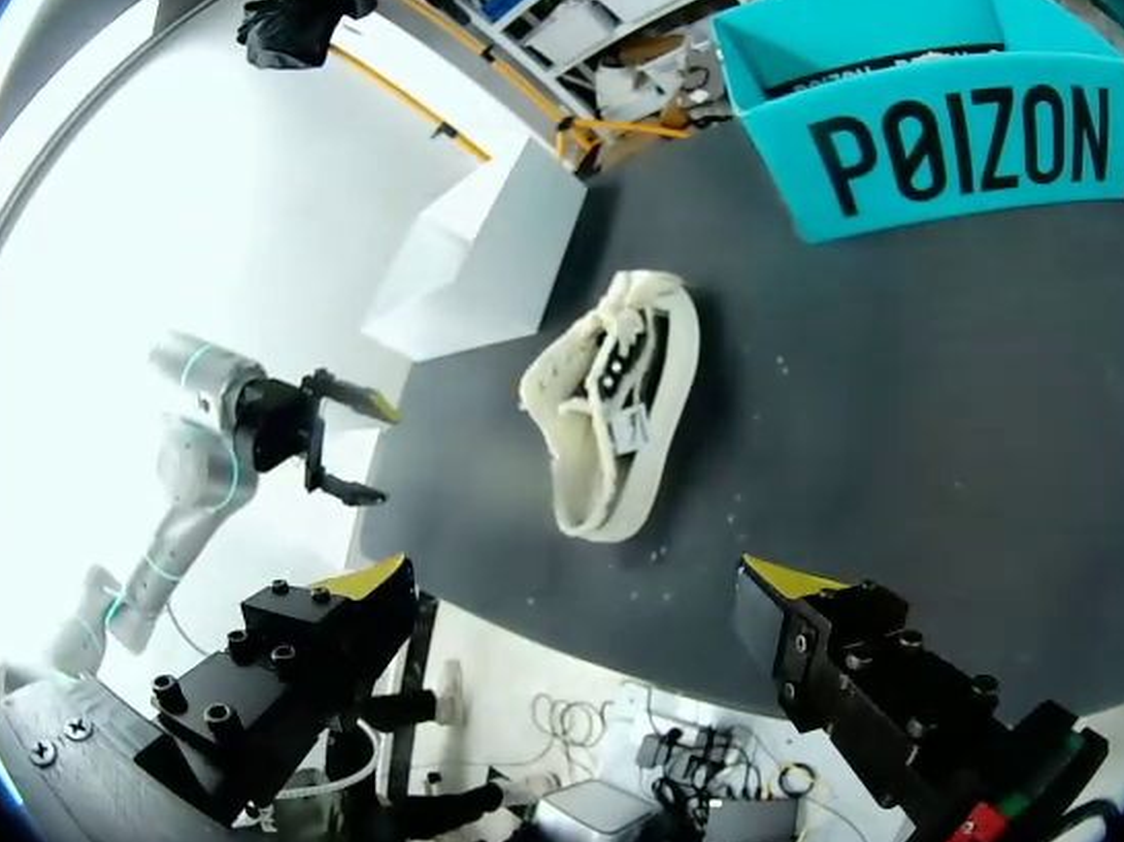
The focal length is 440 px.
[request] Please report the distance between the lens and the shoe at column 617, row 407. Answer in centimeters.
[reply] 33.6 centimeters
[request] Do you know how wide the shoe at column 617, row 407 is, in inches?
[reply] 5.5 inches
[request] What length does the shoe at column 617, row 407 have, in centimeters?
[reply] 23.8 centimeters
